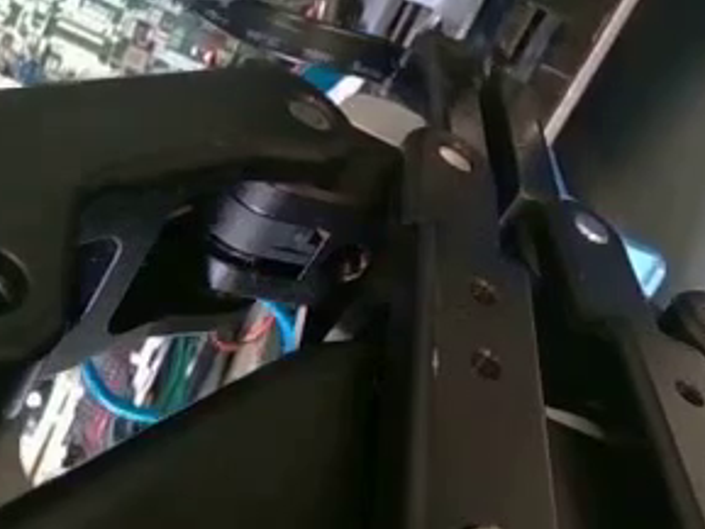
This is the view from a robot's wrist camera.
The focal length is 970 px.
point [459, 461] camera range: 76 millimetres
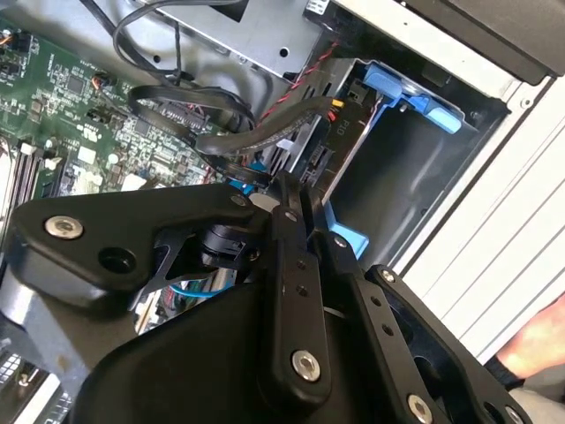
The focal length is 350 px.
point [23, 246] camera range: 65 millimetres
